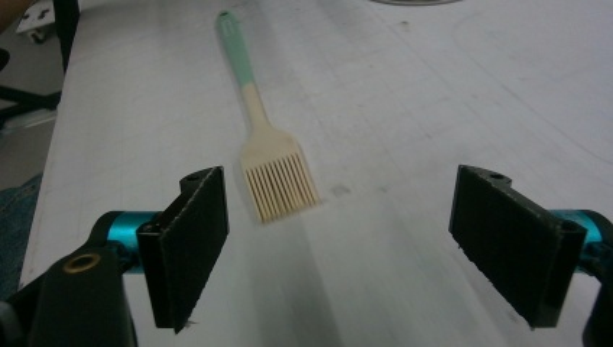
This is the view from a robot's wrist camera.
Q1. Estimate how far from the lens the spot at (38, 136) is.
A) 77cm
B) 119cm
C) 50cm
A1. B

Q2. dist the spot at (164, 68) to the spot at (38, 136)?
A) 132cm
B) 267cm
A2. A

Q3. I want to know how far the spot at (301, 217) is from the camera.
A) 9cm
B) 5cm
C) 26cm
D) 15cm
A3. D

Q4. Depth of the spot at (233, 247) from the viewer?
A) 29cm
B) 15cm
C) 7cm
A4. B

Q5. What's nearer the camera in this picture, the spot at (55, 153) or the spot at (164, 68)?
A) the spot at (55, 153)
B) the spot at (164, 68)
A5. A

